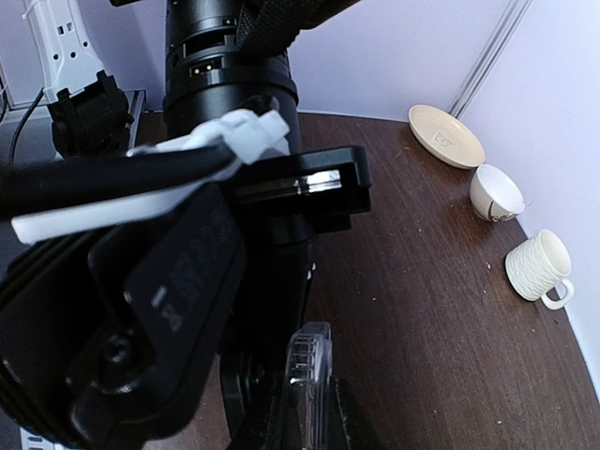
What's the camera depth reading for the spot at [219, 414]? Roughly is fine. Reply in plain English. Roughly 26 centimetres from the viewpoint.
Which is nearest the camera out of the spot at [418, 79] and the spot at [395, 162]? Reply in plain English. The spot at [395, 162], it seems.
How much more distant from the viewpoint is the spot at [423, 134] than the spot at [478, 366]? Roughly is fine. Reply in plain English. 28 centimetres farther.
